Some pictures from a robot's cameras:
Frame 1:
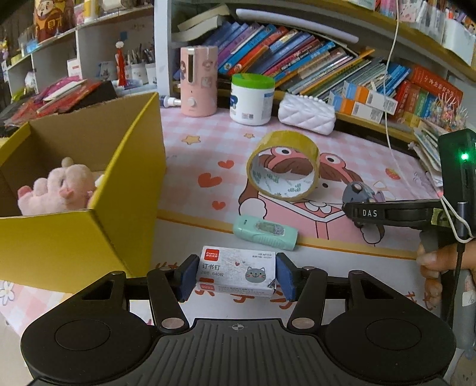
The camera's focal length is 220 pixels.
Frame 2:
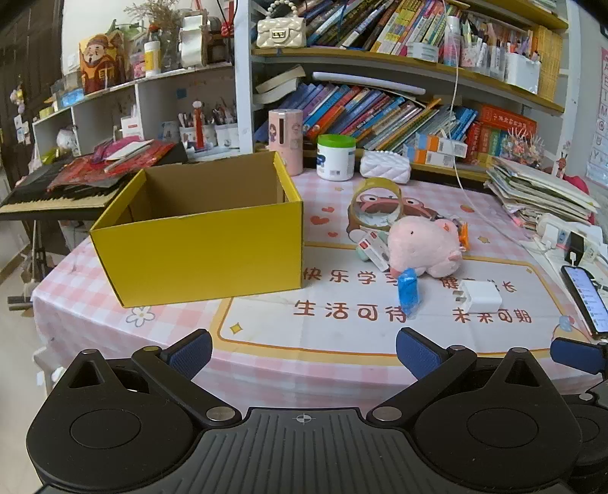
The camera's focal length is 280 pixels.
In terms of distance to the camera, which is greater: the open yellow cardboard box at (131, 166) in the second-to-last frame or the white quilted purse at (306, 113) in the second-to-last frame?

The white quilted purse is more distant.

